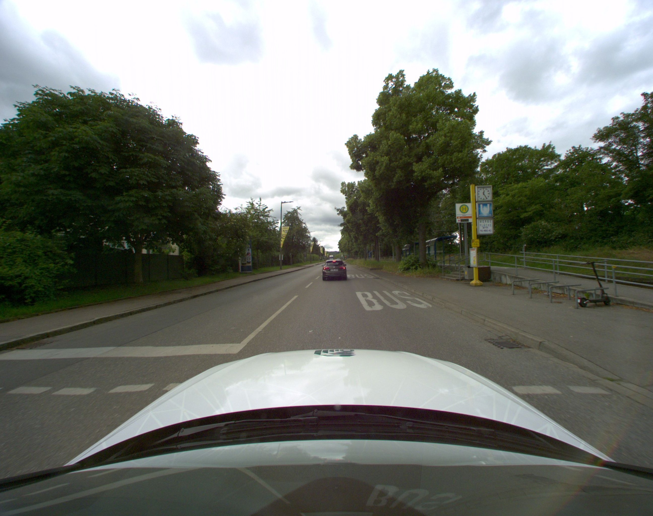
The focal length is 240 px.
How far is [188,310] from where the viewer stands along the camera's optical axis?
27.8ft

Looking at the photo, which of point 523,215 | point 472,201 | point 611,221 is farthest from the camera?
point 523,215

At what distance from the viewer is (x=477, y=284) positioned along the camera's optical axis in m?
11.3

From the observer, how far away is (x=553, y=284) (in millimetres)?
9243

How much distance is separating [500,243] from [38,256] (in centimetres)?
3996

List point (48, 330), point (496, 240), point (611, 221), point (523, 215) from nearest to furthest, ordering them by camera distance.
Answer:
1. point (48, 330)
2. point (611, 221)
3. point (523, 215)
4. point (496, 240)

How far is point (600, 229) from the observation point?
67.2 feet

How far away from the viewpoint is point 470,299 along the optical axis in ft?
25.7

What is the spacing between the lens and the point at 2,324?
6.49 metres

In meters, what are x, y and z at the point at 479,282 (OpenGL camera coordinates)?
(6.89, -1.17, -11.38)

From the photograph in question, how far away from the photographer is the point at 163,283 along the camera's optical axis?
14967mm

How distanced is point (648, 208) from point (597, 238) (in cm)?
457

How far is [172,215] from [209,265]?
34.1 feet

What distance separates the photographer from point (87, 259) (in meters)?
12.7

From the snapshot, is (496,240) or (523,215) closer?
(523,215)

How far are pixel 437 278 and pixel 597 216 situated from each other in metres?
15.9

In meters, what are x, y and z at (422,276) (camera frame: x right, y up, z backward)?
(6.29, -1.36, -16.84)

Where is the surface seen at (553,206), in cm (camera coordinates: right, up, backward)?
(2471, 544, -2714)

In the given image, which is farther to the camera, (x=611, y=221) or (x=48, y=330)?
(x=611, y=221)

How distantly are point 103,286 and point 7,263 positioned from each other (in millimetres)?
4986

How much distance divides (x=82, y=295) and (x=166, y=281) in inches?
287

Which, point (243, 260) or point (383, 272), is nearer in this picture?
point (383, 272)

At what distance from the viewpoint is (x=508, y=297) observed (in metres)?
8.29
